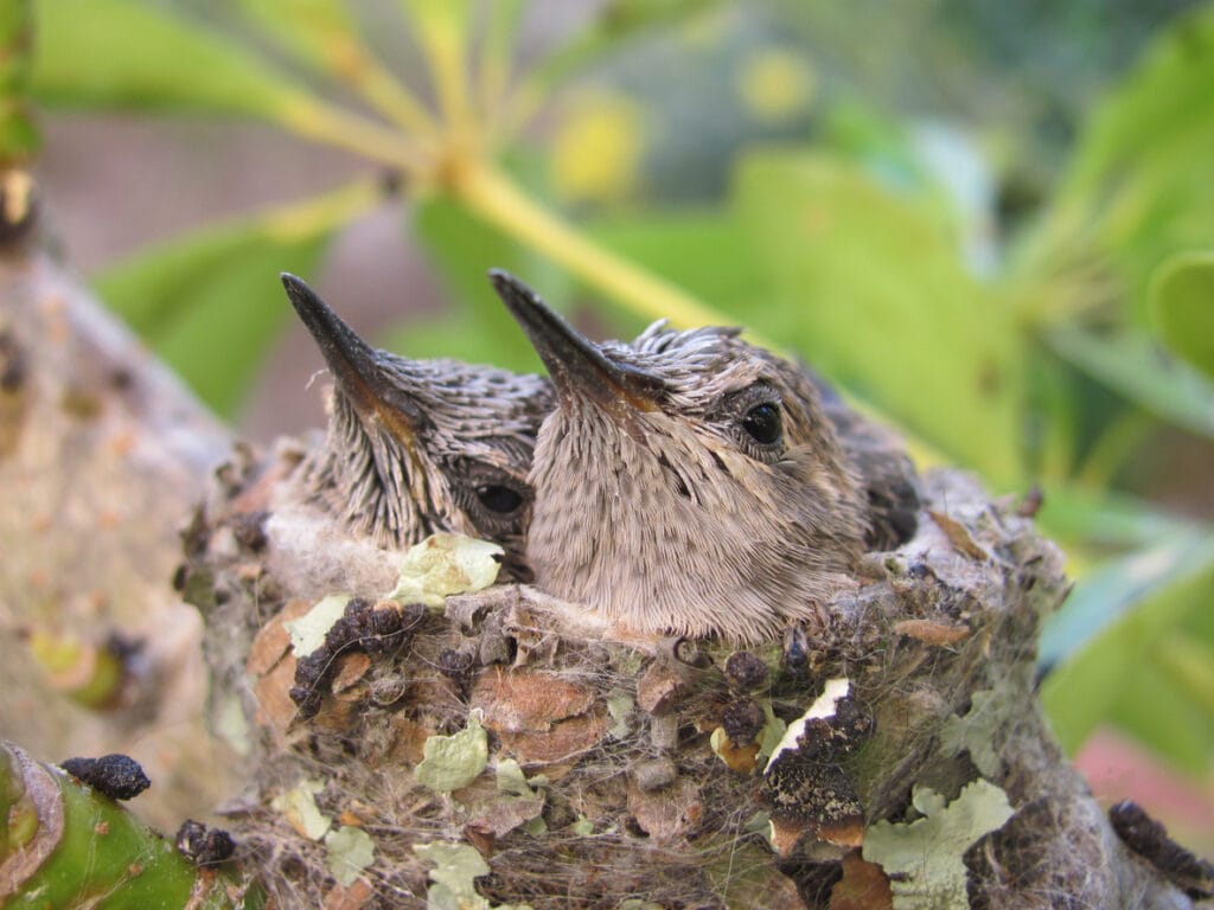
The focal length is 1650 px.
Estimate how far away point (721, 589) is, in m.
0.08
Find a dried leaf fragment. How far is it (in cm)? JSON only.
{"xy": [528, 700], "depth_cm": 8.0}
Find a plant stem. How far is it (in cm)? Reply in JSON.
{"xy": [608, 266], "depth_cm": 12.8}
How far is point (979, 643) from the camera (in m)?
0.08
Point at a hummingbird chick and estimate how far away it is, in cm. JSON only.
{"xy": [684, 482], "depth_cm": 8.4}
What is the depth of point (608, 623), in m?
0.08
